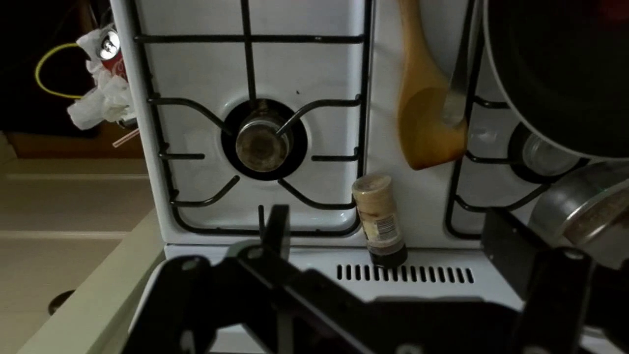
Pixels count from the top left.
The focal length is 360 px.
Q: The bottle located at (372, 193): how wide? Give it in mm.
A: 38 mm
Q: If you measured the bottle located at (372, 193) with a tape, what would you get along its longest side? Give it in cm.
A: 10.9 cm
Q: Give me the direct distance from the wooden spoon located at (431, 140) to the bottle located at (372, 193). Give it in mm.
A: 84 mm
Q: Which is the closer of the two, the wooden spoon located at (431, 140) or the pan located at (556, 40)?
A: the pan
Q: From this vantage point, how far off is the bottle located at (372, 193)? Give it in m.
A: 0.370 m
